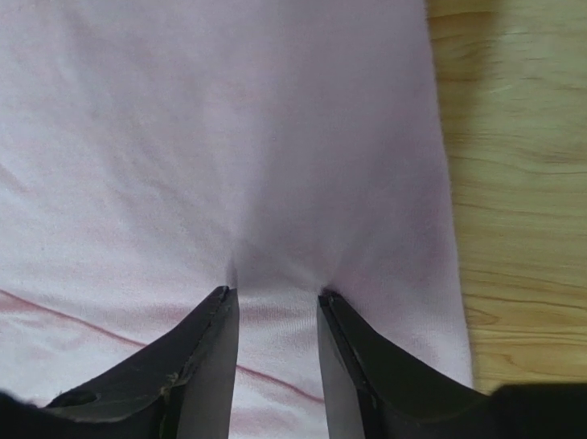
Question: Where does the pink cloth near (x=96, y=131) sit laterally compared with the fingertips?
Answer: It's 0.043 metres left.

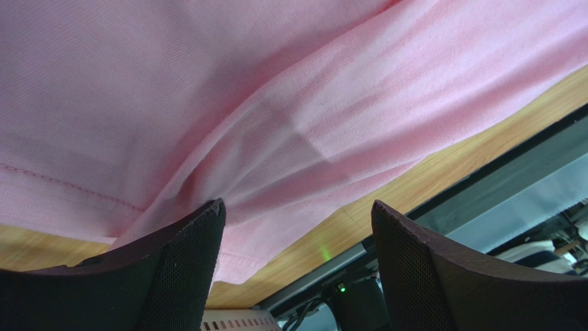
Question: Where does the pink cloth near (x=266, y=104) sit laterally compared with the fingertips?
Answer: It's 0.011 metres left.

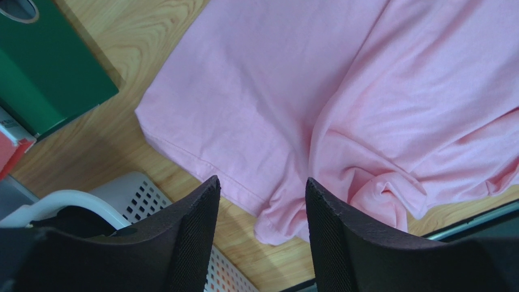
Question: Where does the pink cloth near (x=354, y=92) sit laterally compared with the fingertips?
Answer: It's 0.085 metres right.

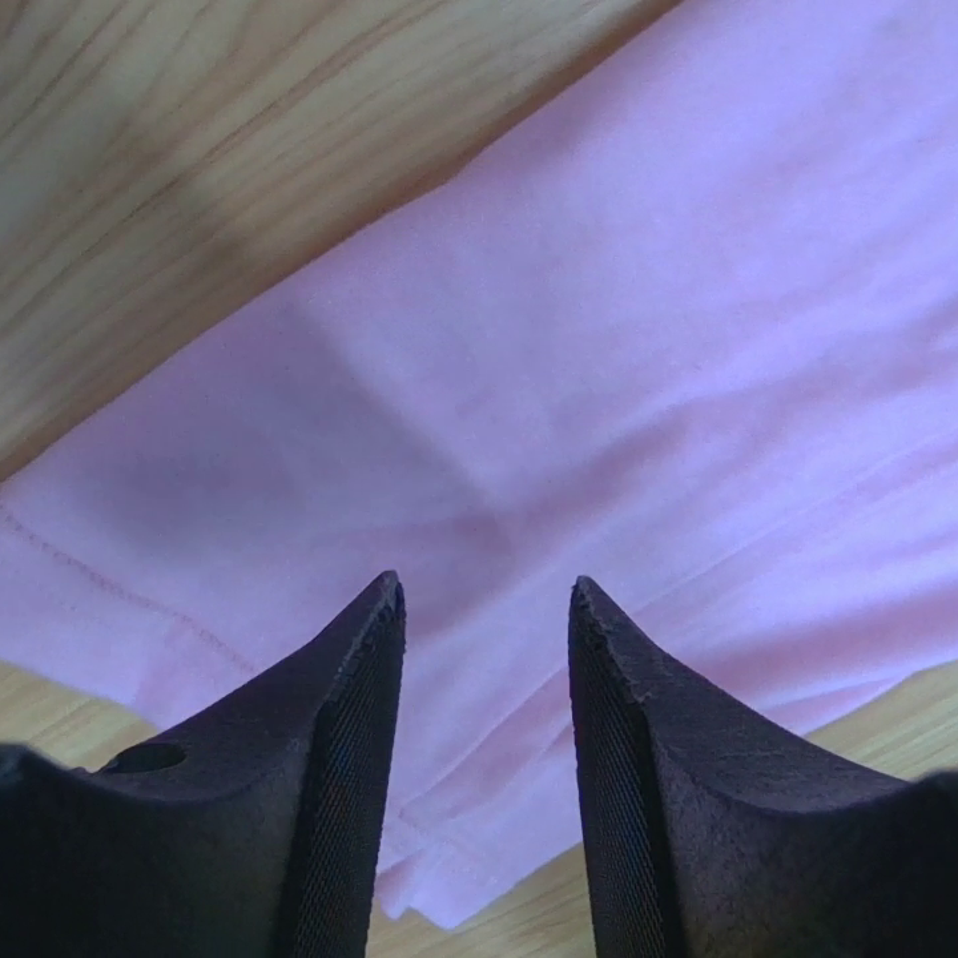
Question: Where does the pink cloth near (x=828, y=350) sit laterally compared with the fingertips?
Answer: It's 0.068 metres right.

